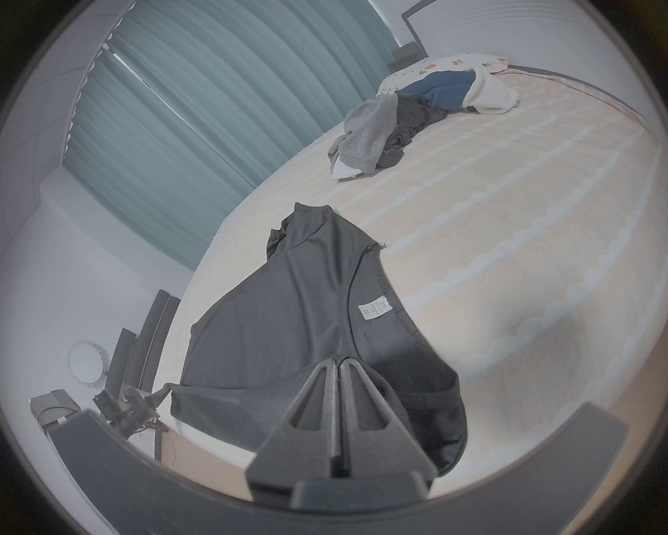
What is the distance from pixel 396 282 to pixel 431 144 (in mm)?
311

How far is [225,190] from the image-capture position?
5.030 ft

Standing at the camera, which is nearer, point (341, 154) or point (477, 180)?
point (477, 180)

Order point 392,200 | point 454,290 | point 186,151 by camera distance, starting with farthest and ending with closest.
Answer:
1. point 186,151
2. point 392,200
3. point 454,290

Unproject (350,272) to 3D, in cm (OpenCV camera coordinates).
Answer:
(2.1, 0.6, 23.0)

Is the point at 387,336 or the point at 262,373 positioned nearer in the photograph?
the point at 387,336

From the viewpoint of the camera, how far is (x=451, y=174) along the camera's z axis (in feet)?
0.73

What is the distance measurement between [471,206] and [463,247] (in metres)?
0.07

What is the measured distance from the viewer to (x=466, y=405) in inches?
3.73

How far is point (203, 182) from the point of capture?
142.4cm

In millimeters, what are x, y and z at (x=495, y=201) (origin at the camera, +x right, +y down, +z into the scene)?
(192, -78, 162)

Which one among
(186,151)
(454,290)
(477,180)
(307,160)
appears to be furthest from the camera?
(186,151)

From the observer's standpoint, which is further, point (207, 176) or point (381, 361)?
point (207, 176)

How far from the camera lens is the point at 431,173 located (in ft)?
0.82

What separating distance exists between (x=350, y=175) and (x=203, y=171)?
175.1 centimetres

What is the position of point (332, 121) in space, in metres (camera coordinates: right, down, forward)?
(-0.011, -1.171, 1.209)

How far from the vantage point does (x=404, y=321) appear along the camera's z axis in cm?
16.1

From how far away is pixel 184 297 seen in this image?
0.83m

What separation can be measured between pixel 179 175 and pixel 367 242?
81.68 inches

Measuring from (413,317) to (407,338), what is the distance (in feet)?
0.07

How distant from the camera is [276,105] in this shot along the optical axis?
1.06 metres

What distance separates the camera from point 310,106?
43.54 inches

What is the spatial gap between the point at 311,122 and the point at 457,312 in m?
1.62
